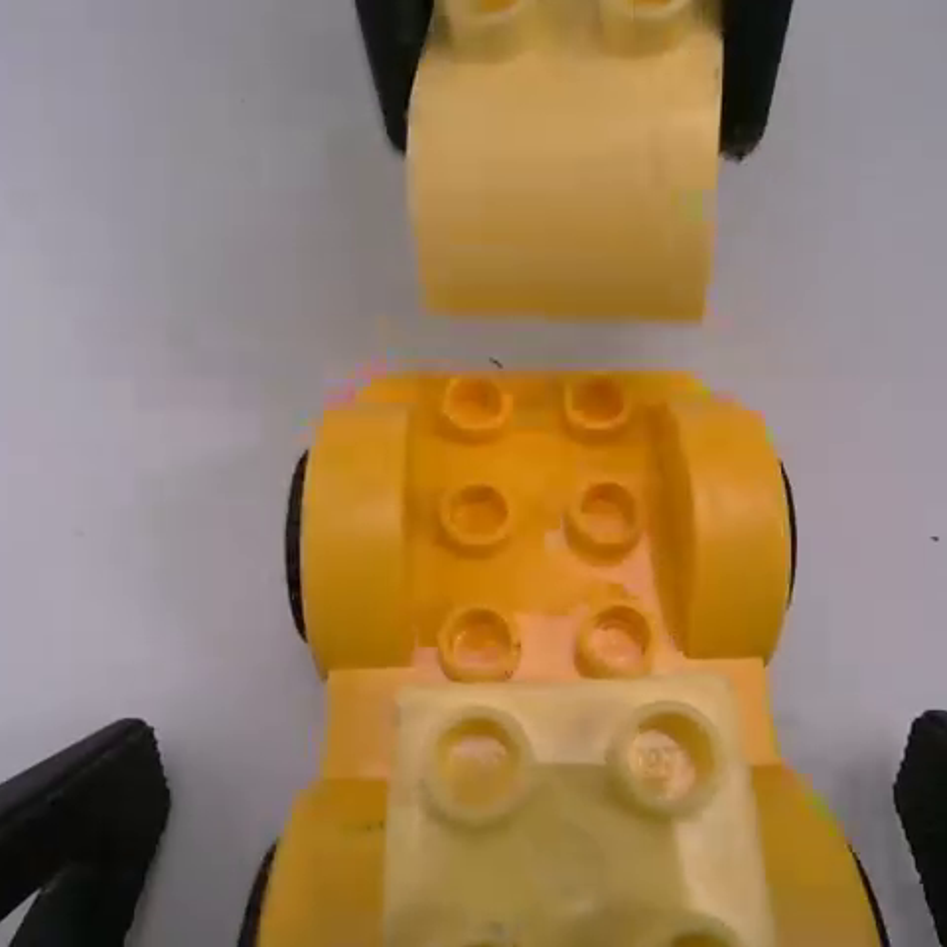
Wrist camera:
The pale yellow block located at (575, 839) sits 0.031 m from the gripper's fingertips.
